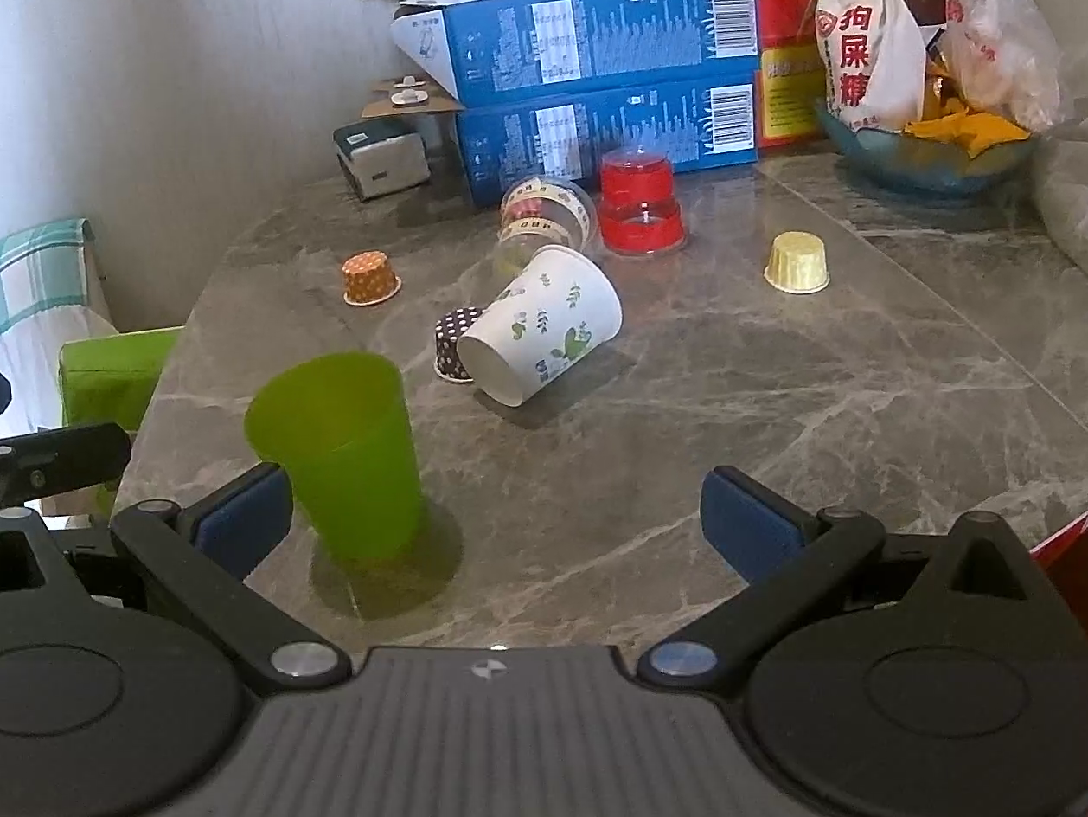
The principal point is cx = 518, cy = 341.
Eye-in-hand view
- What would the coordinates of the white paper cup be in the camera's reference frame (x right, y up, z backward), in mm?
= (22, -9, -365)
